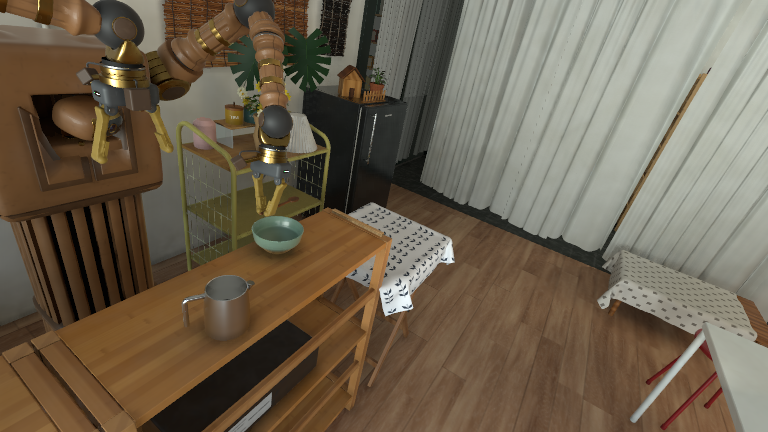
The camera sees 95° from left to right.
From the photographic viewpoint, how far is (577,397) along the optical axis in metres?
1.798

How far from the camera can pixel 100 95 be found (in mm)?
578

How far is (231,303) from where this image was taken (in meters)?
0.659

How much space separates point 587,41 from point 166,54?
9.102 ft

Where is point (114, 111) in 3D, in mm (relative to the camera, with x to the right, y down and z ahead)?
(-456, -177, 601)

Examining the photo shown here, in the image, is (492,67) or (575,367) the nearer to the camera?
(575,367)

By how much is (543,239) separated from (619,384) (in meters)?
1.571

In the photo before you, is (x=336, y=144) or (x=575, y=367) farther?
(x=336, y=144)

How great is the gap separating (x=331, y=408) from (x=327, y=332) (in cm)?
58.2

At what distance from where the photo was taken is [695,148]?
2445mm

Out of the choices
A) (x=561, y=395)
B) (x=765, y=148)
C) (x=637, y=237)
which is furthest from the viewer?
(x=637, y=237)

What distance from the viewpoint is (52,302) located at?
91.3 centimetres

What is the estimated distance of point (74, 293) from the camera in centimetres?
91.6

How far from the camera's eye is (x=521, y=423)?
63.51 inches

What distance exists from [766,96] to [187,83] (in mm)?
3167

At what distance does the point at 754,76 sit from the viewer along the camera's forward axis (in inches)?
86.13

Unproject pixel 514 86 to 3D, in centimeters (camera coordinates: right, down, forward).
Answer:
(106.5, -105.7, 290.1)

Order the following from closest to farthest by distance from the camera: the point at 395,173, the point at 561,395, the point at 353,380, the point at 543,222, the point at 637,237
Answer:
the point at 353,380 < the point at 561,395 < the point at 637,237 < the point at 543,222 < the point at 395,173

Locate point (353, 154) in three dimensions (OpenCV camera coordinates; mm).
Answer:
(-206, -415, 2397)

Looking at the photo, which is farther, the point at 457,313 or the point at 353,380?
the point at 457,313

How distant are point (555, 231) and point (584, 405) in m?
1.641

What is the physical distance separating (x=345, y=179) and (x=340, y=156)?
0.532 feet

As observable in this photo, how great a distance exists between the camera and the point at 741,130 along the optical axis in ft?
7.535
